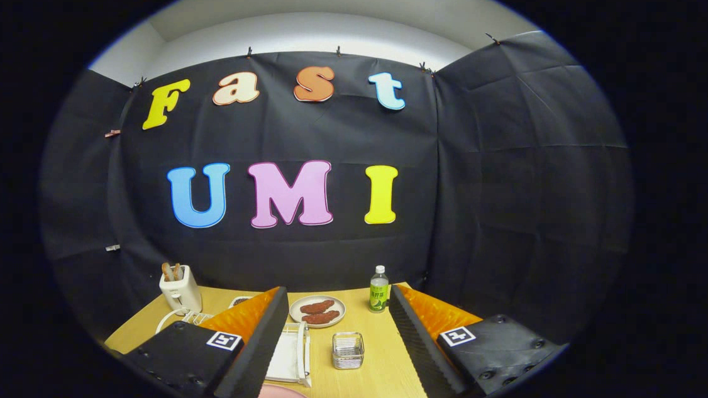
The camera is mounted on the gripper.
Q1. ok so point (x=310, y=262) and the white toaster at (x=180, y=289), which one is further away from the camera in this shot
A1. point (x=310, y=262)

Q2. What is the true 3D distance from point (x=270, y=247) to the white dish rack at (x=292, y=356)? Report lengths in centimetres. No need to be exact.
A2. 52

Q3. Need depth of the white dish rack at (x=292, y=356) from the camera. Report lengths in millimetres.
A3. 373

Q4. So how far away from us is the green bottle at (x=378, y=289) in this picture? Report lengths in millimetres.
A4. 580

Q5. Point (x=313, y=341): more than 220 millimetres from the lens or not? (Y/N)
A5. Y

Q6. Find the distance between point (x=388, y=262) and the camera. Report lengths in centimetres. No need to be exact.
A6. 94

